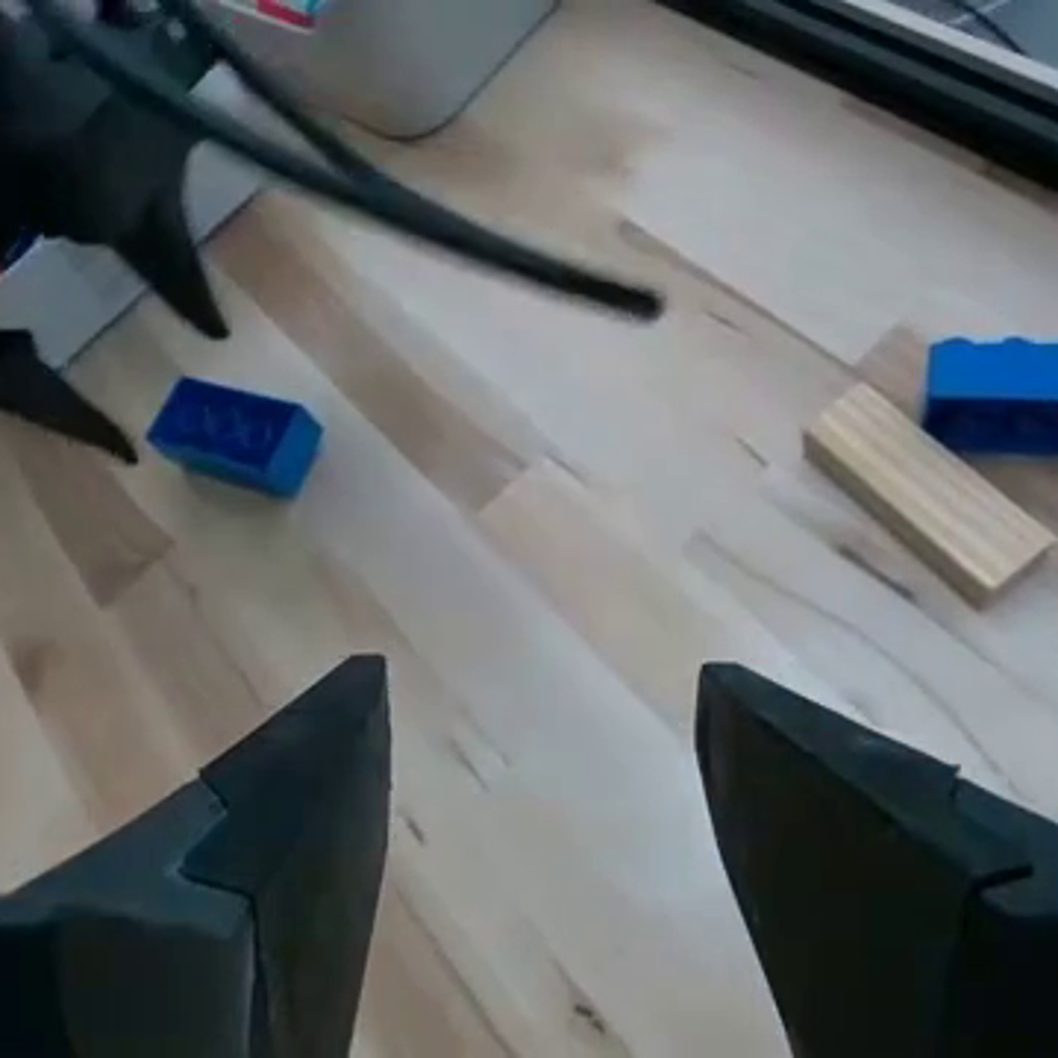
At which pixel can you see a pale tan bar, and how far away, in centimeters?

[927, 492], 28.4 cm

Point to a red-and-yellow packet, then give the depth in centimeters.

I can't tell, because I don't see any red-and-yellow packet.

